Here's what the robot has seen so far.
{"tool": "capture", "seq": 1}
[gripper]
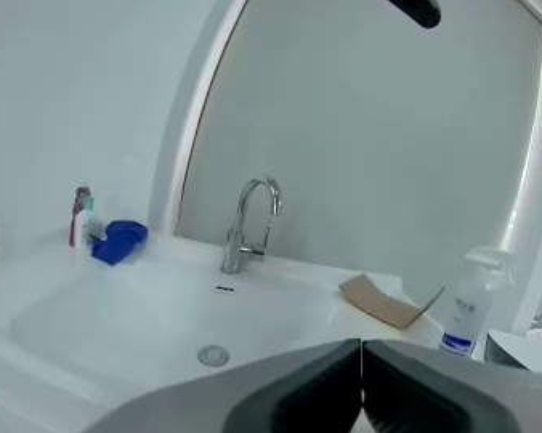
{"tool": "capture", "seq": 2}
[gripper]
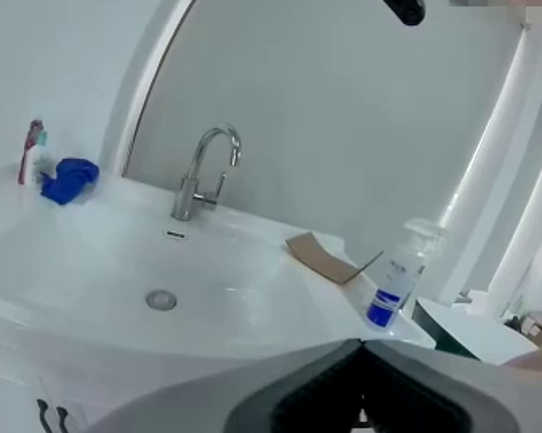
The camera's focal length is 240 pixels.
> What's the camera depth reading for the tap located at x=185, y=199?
64.5 cm
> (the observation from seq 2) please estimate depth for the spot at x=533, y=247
127.4 cm
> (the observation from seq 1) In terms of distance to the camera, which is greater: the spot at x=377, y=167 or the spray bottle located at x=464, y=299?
the spot at x=377, y=167
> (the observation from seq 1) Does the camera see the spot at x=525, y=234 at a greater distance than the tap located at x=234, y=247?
yes
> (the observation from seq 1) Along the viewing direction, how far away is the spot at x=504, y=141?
81.7 cm
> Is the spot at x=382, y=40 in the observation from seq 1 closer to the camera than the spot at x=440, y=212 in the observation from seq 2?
yes
